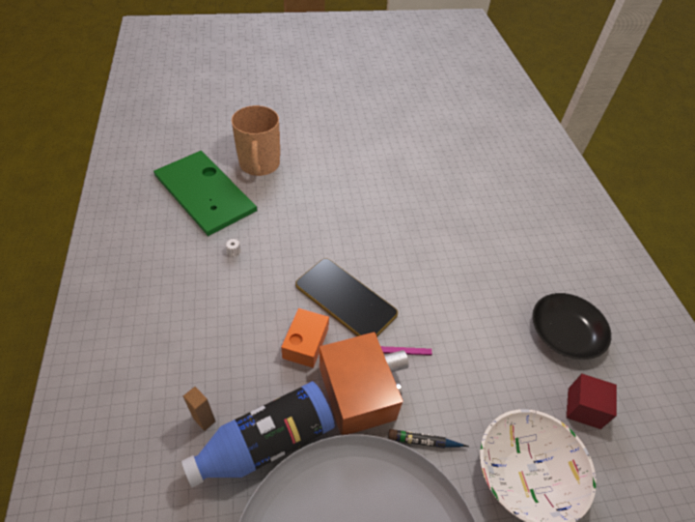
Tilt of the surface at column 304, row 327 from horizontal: 0 deg
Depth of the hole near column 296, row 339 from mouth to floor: 0.6 centimetres
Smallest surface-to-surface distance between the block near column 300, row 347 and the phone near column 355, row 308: 1.7 centimetres
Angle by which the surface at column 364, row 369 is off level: 0 deg
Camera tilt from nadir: 39 deg
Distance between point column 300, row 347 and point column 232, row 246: 21.0 centimetres
